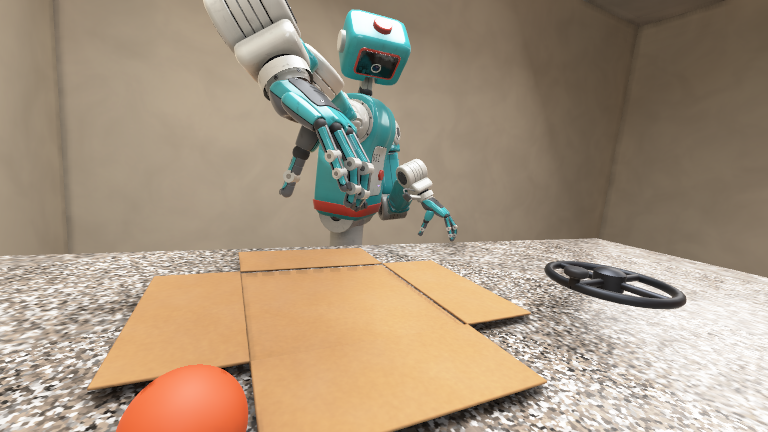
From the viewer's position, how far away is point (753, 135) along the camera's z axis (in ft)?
9.753

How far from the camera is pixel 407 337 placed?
31.2 cm

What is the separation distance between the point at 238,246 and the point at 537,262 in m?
2.152

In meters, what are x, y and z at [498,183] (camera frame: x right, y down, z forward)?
(1.170, -0.332, 3.300)

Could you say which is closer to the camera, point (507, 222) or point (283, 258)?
point (283, 258)

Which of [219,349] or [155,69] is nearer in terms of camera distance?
[219,349]

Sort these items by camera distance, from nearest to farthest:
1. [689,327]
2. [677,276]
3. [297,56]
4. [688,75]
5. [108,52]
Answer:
1. [297,56]
2. [689,327]
3. [677,276]
4. [108,52]
5. [688,75]

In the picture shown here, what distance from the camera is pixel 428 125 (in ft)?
9.299

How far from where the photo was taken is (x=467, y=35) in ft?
9.340

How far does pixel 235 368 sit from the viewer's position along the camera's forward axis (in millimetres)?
262

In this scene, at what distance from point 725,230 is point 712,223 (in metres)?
0.114

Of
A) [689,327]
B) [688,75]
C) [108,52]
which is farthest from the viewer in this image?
[688,75]

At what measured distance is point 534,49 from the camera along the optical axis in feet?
10.498

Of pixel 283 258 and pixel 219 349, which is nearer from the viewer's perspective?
pixel 219 349

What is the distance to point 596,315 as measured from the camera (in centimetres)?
43.3

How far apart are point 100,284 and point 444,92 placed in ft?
9.368

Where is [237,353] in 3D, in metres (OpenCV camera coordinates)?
(-0.120, 0.112, 0.264)

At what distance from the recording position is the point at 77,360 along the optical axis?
25.5 cm

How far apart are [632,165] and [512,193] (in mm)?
1714

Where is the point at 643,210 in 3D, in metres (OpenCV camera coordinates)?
(3.013, -0.064, 3.751)

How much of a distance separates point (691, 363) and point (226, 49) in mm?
2535

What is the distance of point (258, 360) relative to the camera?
257 mm

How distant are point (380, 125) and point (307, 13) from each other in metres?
1.989
